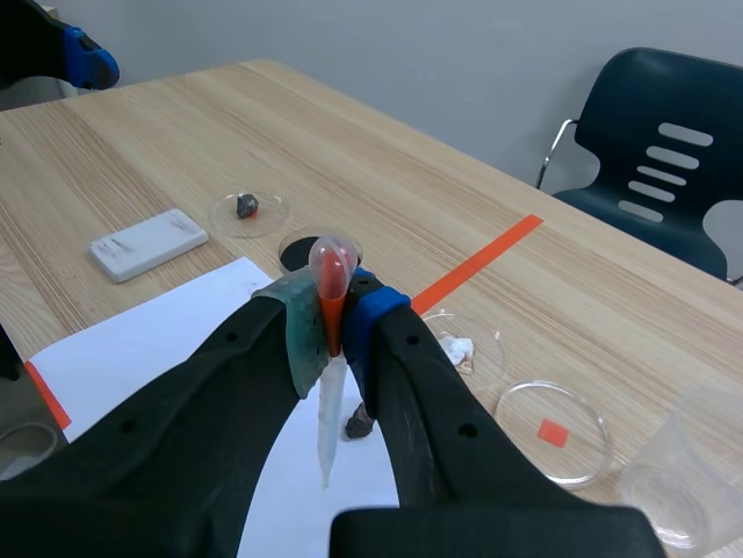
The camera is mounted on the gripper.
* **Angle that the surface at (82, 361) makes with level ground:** 1°
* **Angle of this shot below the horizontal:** 43°
